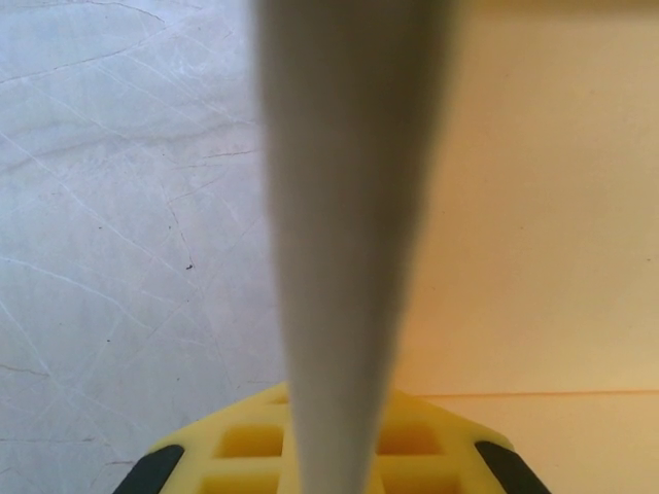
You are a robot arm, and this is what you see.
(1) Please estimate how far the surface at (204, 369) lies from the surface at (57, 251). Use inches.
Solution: Estimated: 2.6 inches.
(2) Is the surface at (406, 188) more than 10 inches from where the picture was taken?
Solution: Nope.
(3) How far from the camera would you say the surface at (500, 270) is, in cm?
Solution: Around 12.8 centimeters.
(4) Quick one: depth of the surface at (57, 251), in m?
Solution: Maybe 0.131 meters.
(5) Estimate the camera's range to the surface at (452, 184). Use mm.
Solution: The surface at (452, 184) sits about 141 millimeters away.
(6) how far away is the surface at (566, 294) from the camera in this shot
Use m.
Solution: Depth: 0.123 meters.
